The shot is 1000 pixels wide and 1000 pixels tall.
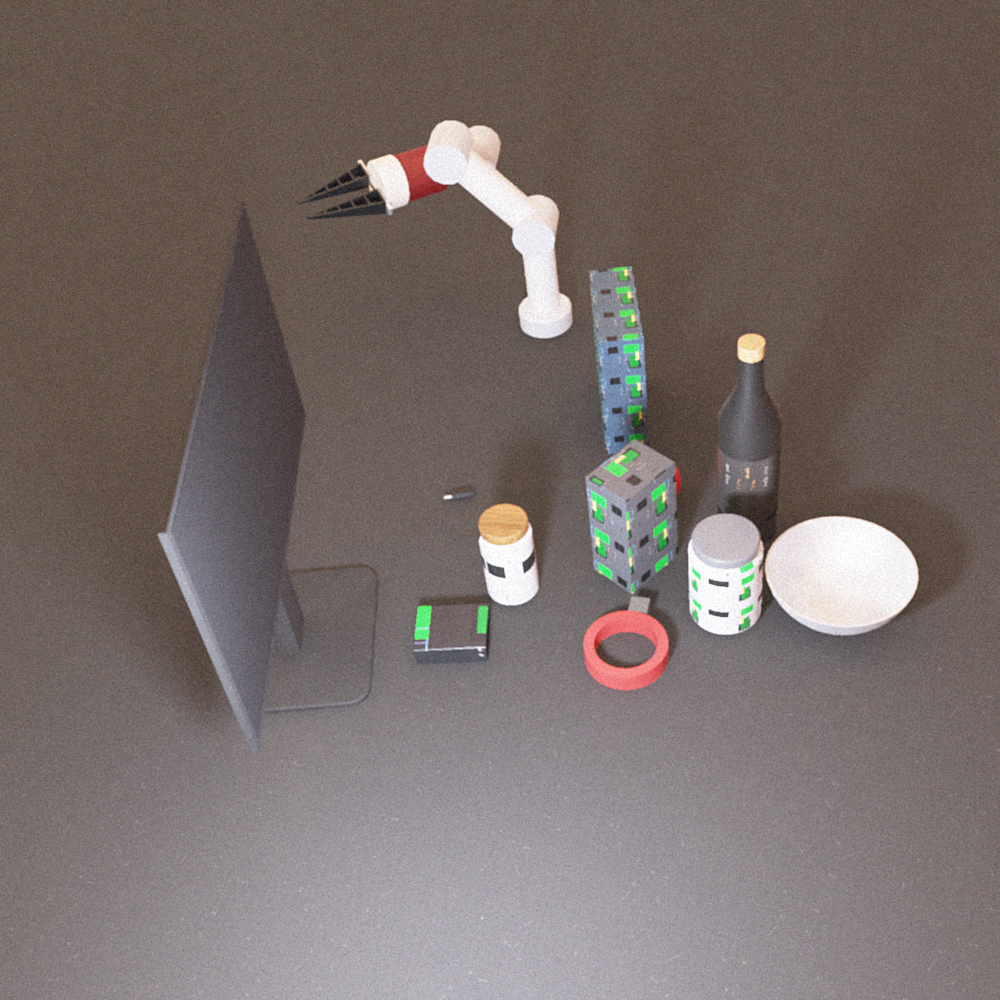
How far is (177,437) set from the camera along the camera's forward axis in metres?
1.96

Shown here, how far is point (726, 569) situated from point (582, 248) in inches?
33.93

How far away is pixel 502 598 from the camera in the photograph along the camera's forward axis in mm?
1637

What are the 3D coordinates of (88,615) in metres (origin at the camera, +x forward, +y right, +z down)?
(1.721, -0.539, 0.151)

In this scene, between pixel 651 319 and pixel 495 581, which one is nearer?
pixel 495 581

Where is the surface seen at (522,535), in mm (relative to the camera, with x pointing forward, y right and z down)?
(1572, 27, 43)

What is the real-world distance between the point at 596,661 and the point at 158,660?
55.4 cm

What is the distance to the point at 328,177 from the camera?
2447mm

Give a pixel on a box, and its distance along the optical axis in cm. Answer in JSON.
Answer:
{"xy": [633, 515], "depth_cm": 155.1}

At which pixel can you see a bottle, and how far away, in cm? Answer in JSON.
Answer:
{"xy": [750, 444], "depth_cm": 154.7}

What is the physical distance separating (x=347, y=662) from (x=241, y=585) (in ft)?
0.95

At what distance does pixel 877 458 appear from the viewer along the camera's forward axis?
1.76 metres

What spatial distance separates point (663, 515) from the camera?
160.1 cm

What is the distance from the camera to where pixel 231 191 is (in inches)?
96.52

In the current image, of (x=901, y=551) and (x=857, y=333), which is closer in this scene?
(x=901, y=551)

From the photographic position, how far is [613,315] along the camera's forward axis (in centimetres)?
172.2

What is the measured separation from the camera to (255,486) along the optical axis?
1439mm

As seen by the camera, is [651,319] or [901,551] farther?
[651,319]

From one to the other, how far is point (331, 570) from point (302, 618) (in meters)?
0.09
